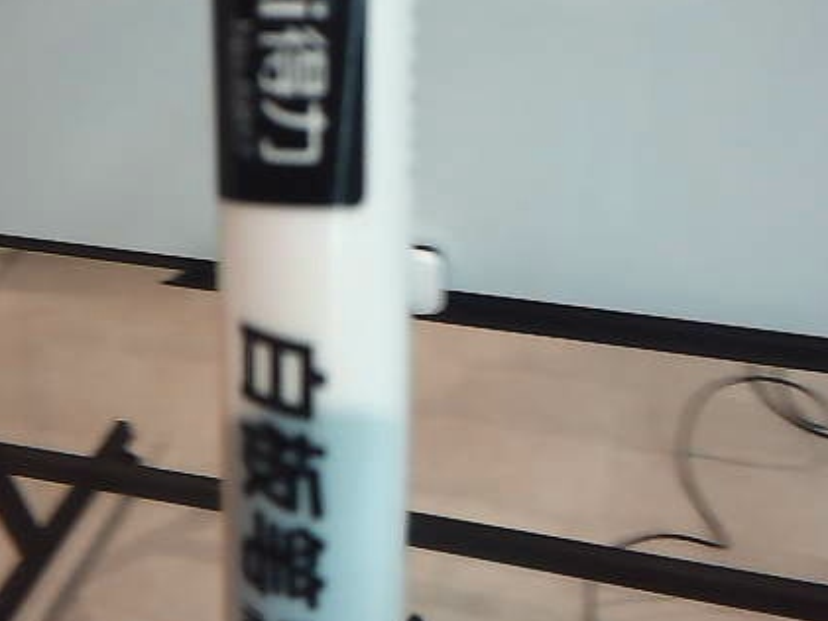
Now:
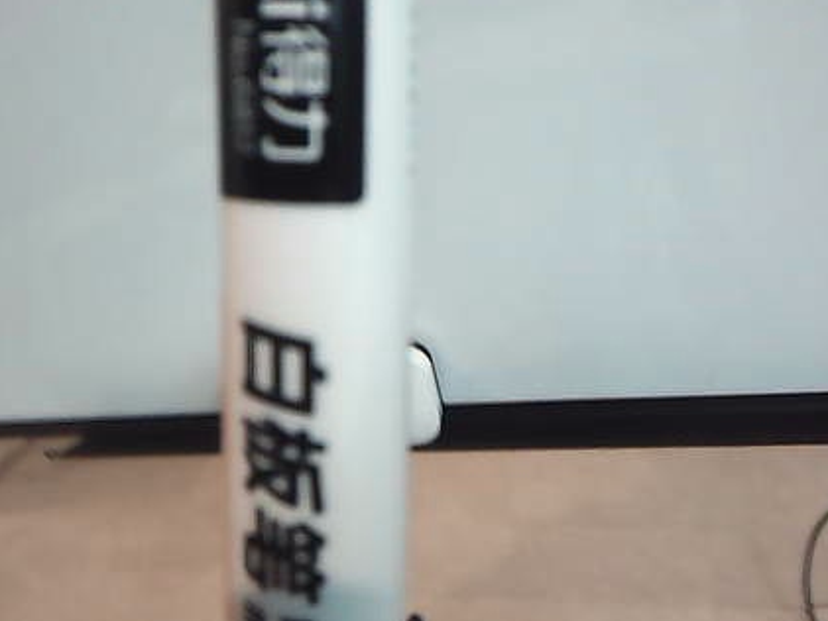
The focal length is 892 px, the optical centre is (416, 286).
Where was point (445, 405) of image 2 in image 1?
[449, 291]
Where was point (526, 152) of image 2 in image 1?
[536, 146]
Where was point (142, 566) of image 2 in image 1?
[152, 353]
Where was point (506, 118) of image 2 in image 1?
[528, 124]
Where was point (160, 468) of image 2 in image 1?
[167, 272]
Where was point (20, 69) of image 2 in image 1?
[198, 26]
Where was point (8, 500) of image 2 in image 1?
[30, 280]
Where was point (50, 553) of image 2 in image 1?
[70, 331]
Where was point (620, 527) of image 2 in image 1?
[551, 376]
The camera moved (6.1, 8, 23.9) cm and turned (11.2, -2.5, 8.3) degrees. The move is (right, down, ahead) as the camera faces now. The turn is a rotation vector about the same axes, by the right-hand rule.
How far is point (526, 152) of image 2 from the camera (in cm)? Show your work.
Same point in image 1: (536, 146)
Lens distortion: small
With the camera's turn undone = (536, 146) rotated by (-11.2, 2.5, -8.3) degrees = (565, 302)
Shift in y = 302 - 152 = 150 px
Pixels from centre = 302 - 286 = 16 px
Depth = (focal length * move down - pixels from centre * move ahead) / shift = (892 * 8 - 16 * 23.9) / 150 = (7136 - 382.4) / 150 = 6753.6 / 150 = 45.0 cm
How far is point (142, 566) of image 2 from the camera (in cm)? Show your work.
Same point in image 1: (152, 353)
Lens distortion: small
With the camera's turn undone = (152, 353) rotated by (-11.2, 2.5, -8.3) degrees = (210, 567)
Shift in x = 210 - 142 = 68 px
Pixels from centre = 210 - 416 = -206 px
Depth = (focal length * move right - pixels from centre * move ahead) / shift = (892 * 6.1 - (-206) * 23.9) / 68 = (5441.2 - (-4923.4)) / 68 = 10364.6 / 68 = 152.4 cm
